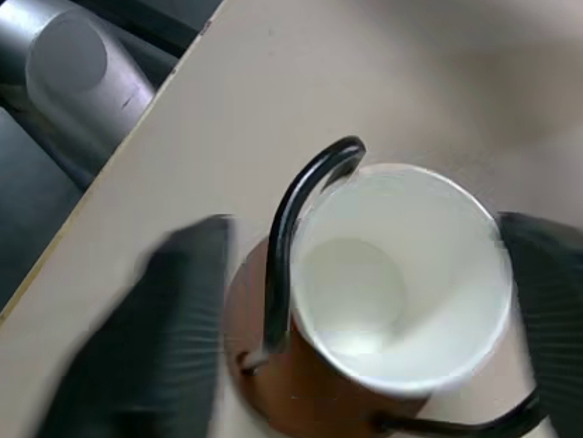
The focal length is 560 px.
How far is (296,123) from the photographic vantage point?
11.69 inches

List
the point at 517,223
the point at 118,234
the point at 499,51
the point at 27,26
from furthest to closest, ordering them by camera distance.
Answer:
the point at 27,26 > the point at 499,51 > the point at 118,234 > the point at 517,223

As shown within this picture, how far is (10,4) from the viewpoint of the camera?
0.421m

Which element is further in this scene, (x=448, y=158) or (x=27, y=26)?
(x=27, y=26)

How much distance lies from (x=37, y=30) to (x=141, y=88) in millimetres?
84

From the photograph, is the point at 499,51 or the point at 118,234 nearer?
the point at 118,234

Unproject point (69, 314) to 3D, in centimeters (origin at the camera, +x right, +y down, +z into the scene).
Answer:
(-9.8, 4.2, 25.5)

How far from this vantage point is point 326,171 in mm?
159

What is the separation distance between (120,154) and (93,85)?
160mm

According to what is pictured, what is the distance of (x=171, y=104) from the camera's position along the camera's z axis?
0.290 m

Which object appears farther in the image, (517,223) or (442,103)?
(442,103)

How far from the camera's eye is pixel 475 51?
327 mm

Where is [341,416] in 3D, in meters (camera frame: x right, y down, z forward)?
(0.022, 0.085, 0.247)

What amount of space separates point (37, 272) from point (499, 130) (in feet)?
0.825

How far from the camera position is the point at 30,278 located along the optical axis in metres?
0.258

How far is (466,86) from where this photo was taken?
31.9cm

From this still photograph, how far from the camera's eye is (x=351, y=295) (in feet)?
0.886

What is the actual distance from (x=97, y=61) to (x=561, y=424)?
405mm

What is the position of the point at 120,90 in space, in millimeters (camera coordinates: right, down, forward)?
(-129, -97, 419)

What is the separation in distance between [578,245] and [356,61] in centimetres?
24.9

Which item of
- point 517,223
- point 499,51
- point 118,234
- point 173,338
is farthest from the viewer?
point 499,51

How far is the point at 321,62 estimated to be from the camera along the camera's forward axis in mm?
310

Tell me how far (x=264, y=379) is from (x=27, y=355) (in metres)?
0.102
